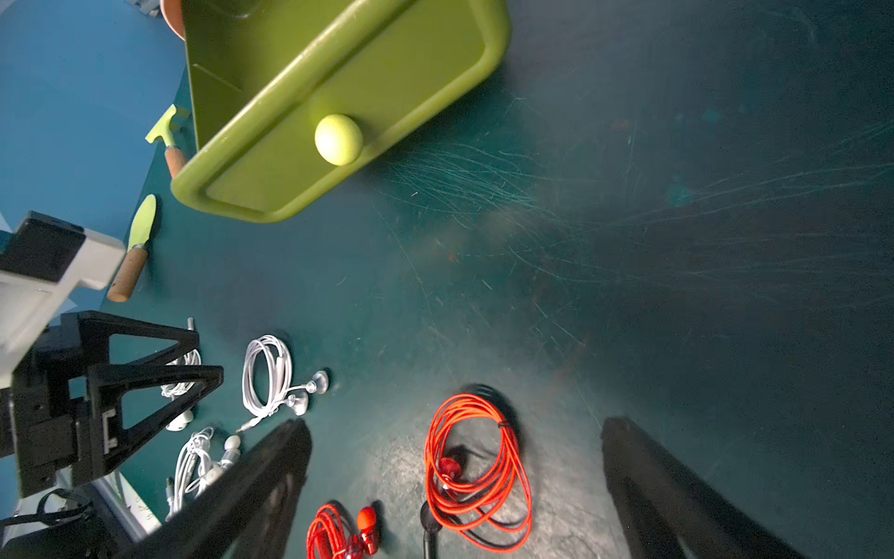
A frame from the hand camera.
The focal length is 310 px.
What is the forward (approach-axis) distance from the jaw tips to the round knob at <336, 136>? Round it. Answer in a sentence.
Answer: Looking down the gripper's axis, the fingertips are behind the round knob at <336, 136> by 0.11 m.
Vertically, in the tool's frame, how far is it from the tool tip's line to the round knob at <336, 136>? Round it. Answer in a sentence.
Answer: The vertical component of the round knob at <336, 136>'s offset from the gripper axis, in the wrist image, is 0.07 m up.
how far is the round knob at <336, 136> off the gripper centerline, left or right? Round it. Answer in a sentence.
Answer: To be in line with the round knob at <336, 136>, the fingertips should slide 0.06 m to the left.
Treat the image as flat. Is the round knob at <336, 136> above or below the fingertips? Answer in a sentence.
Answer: The round knob at <336, 136> appears above the fingertips in the image.
